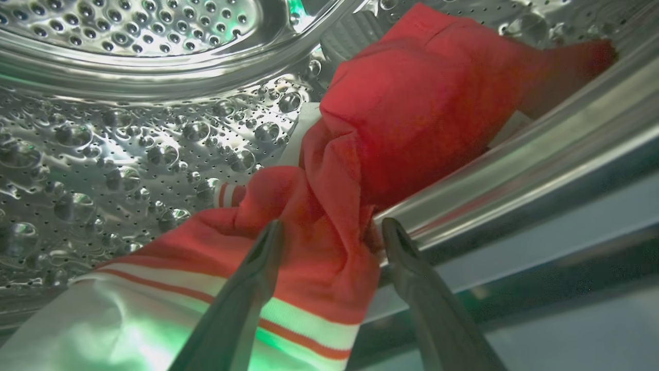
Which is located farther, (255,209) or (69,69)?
(69,69)

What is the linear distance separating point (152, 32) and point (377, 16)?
213 millimetres

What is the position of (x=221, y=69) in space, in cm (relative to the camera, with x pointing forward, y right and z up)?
(26.6, -11.6, 13.9)

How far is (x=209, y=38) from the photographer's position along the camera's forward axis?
0.808 feet

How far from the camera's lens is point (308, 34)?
25.1 cm

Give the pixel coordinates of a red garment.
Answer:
(412, 103)

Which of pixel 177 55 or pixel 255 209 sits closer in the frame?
pixel 255 209

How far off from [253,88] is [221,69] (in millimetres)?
43

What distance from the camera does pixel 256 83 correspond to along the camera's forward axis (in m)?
0.265

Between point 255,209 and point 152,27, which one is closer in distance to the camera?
point 255,209

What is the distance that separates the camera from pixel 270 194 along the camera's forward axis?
0.502 ft

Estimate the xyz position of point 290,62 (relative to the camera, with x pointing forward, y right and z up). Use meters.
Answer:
(0.261, -0.041, 0.143)

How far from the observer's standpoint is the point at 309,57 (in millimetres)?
255

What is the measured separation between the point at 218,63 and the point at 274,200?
20.2cm

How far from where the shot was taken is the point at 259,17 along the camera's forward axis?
9.38 inches

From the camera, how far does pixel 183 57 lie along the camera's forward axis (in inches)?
9.95

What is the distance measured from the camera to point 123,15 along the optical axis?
211mm

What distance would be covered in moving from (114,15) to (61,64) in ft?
0.226
